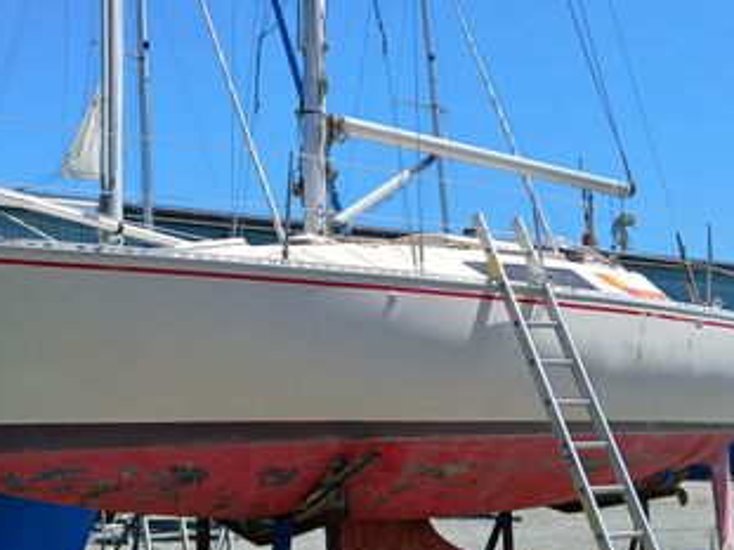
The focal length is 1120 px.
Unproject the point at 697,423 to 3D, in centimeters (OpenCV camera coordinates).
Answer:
(211, 95, 729)

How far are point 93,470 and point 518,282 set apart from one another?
234 cm

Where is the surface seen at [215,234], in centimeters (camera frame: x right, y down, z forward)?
(-299, -79, 2203)

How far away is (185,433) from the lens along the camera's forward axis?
16.1 feet

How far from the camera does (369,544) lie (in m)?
5.97

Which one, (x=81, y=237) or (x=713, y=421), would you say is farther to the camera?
(x=81, y=237)

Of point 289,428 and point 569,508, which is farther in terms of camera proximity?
point 569,508

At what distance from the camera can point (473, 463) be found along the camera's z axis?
5.88m

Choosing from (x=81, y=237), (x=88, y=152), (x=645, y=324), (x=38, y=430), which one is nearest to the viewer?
(x=38, y=430)

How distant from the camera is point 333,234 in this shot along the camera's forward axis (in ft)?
22.7

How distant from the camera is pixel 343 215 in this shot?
6.93 metres

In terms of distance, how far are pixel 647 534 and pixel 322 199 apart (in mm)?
2654

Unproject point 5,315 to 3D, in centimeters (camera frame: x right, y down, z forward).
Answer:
(-147, 16, 451)

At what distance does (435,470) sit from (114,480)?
1684 mm

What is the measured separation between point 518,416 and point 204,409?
1.81 metres

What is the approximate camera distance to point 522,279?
6145mm

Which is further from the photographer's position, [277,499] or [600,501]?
[600,501]

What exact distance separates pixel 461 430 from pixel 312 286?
124 centimetres

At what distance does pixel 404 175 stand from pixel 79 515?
4.60 meters

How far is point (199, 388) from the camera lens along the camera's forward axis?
4.86 m

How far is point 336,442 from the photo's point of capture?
5297 millimetres

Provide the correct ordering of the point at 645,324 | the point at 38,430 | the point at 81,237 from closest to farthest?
the point at 38,430, the point at 645,324, the point at 81,237

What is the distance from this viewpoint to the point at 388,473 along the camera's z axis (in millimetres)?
5571
